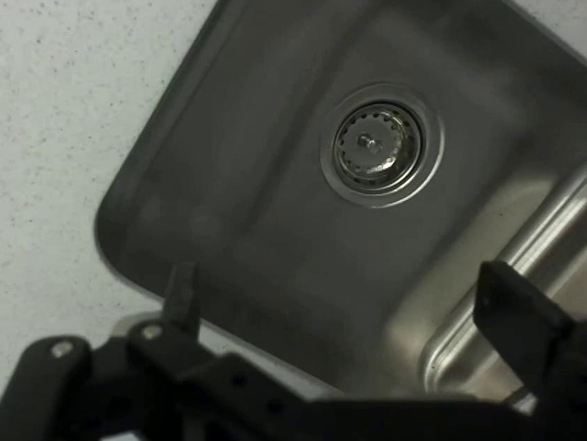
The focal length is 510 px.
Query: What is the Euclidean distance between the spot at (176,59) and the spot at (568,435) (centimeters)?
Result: 27.9
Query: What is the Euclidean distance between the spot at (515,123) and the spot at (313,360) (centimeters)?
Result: 28.1
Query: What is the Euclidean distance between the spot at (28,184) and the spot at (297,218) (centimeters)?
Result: 25.6
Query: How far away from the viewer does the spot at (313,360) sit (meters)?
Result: 0.474
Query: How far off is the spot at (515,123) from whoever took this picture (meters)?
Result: 0.490
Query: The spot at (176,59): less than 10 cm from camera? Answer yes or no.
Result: no
